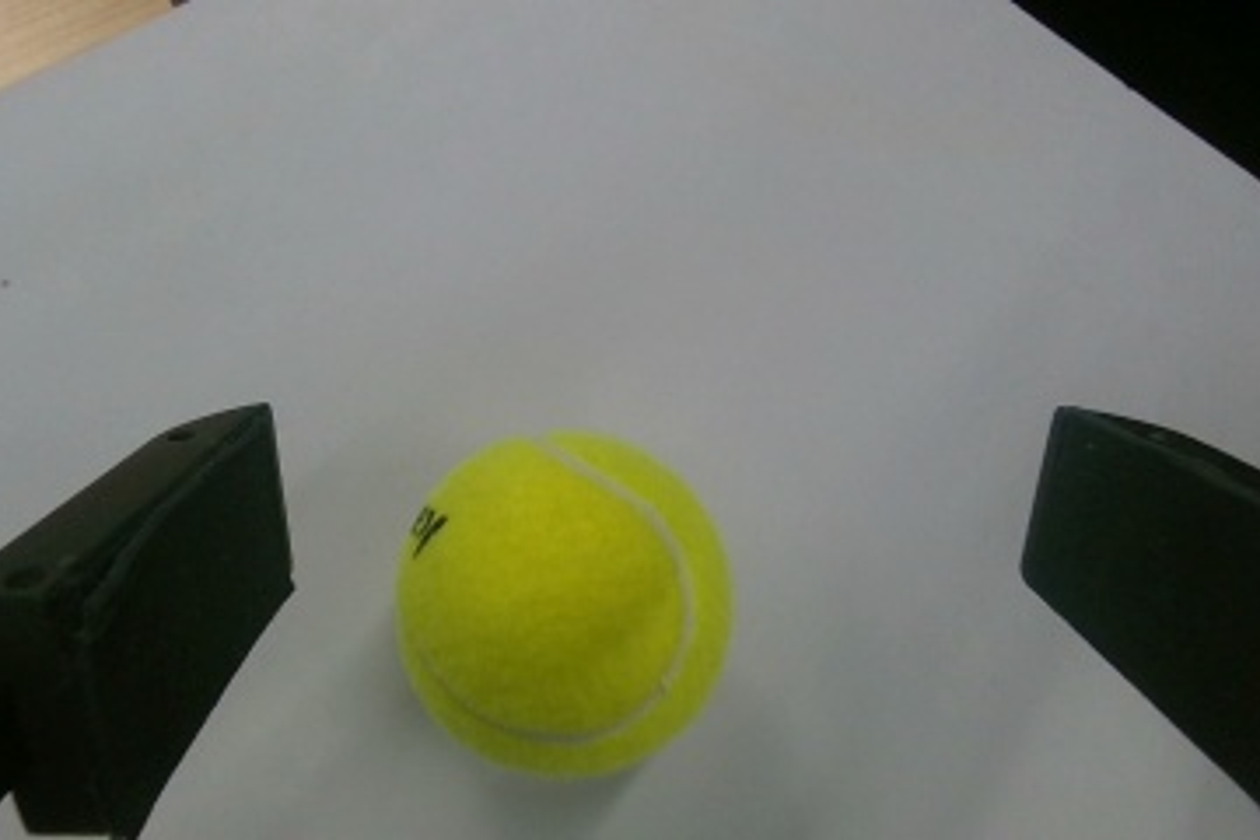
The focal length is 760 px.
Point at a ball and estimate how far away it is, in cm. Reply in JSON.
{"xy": [561, 607], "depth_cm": 12.0}
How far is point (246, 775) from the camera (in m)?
0.158
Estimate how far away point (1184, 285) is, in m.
0.280
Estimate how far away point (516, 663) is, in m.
0.121
